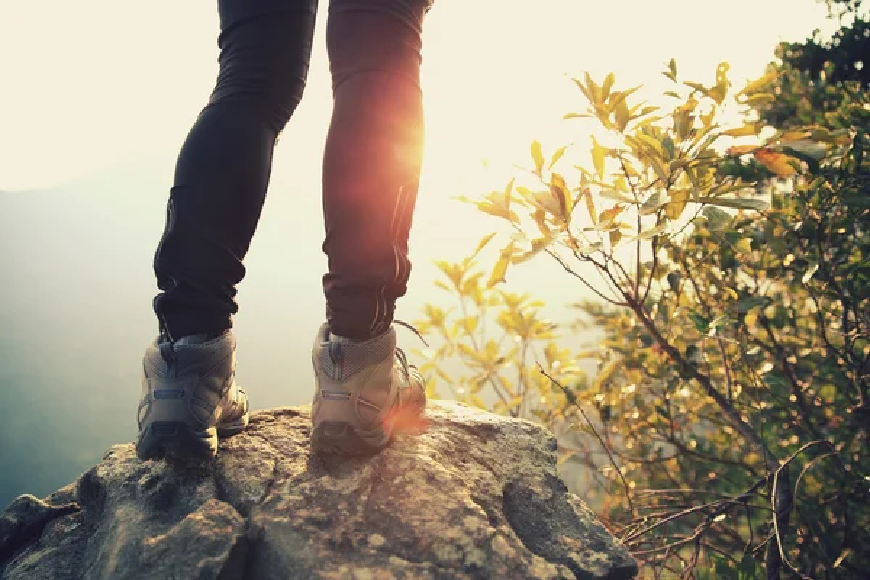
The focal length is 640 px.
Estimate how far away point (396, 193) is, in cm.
71.8
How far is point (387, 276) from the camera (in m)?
0.723
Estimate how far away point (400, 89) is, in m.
0.715
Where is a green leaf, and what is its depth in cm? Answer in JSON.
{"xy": [735, 202], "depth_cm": 68.4}
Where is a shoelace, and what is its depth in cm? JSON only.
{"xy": [402, 353], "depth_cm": 90.3}
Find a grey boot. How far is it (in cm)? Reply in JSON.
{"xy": [361, 393], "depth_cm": 74.1}
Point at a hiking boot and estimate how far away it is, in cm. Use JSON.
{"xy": [189, 398], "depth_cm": 69.9}
